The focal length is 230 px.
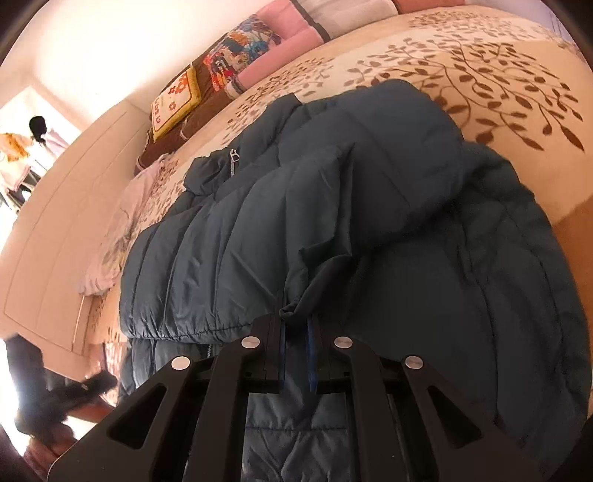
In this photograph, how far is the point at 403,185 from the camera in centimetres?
12.7

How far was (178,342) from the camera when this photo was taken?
189 millimetres

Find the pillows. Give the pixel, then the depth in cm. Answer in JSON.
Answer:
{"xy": [256, 48], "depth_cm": 68.2}

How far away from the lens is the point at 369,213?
134mm

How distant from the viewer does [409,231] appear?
0.126 metres

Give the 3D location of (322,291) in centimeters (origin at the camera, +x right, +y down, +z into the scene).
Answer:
(1.4, 2.6, 11.8)

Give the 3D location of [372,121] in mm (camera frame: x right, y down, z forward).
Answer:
(65, -102, 165)

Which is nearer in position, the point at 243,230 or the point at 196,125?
the point at 243,230

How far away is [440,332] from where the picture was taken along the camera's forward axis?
9.3 centimetres

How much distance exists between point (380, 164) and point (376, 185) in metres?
0.018

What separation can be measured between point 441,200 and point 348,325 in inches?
3.62

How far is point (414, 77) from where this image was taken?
0.748 ft

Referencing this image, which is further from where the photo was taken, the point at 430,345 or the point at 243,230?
the point at 243,230

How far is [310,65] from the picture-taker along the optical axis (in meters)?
0.488

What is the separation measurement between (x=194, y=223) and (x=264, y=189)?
101mm

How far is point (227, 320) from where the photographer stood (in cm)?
14.8

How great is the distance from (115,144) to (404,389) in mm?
1639

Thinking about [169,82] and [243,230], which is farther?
[169,82]
